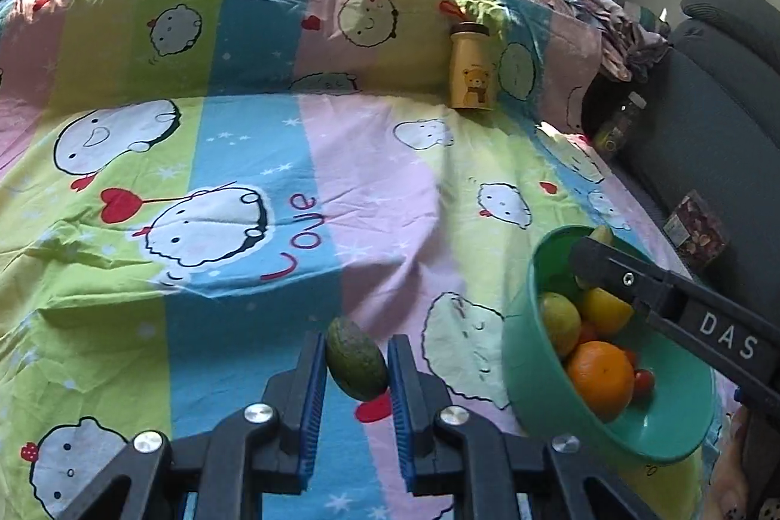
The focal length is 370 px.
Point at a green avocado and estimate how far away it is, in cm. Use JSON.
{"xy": [357, 358], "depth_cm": 11.0}
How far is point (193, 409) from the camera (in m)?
0.195
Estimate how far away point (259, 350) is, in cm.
22.8
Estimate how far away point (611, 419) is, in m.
0.197
